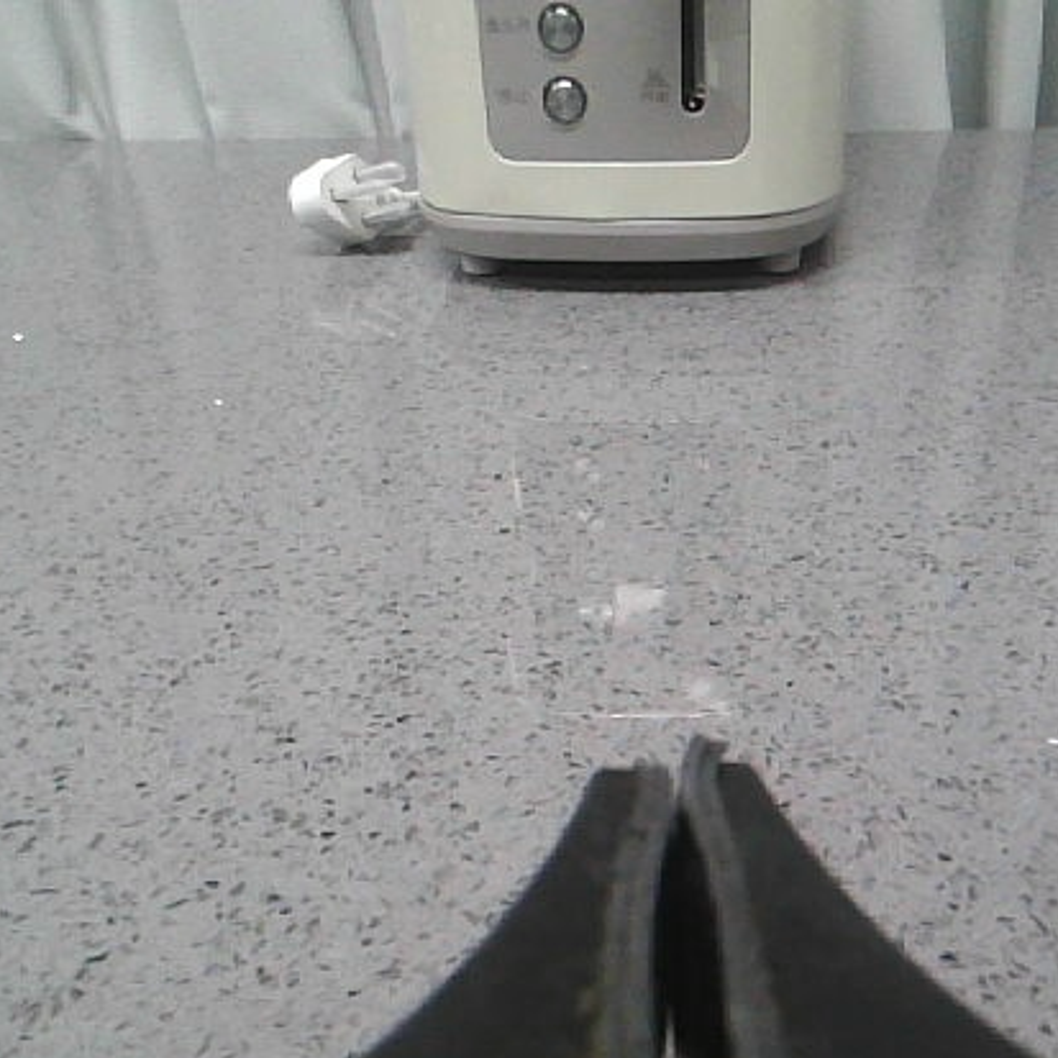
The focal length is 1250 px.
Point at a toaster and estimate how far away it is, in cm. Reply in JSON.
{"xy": [585, 129], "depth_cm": 39.8}
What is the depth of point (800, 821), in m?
0.203
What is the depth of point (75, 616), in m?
0.262
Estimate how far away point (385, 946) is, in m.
0.182
